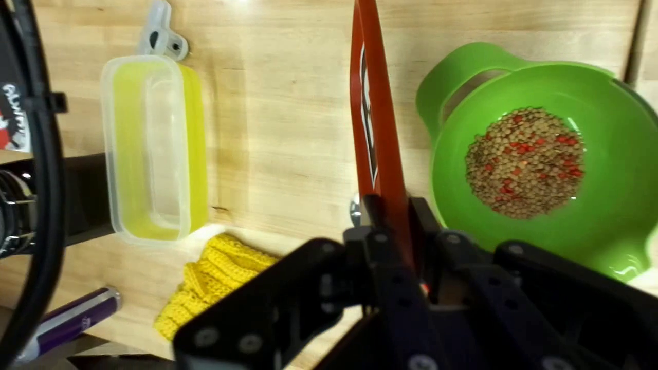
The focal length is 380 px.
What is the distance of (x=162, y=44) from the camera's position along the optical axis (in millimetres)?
468

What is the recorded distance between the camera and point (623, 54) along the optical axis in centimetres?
36.4

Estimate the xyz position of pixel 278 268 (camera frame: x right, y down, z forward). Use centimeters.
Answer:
(-1.5, 2.4, 10.9)

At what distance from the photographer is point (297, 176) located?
482mm

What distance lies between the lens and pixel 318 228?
48.4 cm

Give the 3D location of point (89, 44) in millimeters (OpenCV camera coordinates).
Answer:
(-349, -205, 548)

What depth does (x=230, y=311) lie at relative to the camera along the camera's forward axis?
0.091 m

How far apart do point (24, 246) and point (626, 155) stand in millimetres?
633

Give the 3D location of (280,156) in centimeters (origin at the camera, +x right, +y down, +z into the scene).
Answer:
(-6.2, -3.6, 48.5)

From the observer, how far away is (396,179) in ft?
0.497

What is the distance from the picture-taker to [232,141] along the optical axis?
0.503m

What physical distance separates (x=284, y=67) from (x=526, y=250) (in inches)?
15.88

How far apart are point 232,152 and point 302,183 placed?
0.353ft

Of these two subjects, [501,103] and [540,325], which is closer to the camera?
[540,325]

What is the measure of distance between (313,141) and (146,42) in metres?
0.250

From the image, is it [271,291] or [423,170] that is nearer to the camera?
[271,291]

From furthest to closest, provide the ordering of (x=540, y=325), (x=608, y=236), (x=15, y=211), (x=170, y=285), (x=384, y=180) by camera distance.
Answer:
(x=170, y=285)
(x=15, y=211)
(x=608, y=236)
(x=384, y=180)
(x=540, y=325)

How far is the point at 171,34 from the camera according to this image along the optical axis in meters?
0.488

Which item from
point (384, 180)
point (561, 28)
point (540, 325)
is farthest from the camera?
point (561, 28)

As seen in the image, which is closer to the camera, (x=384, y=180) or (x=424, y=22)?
(x=384, y=180)

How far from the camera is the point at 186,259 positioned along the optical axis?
0.553 m

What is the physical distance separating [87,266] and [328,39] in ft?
1.710

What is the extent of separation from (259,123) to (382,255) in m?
0.398
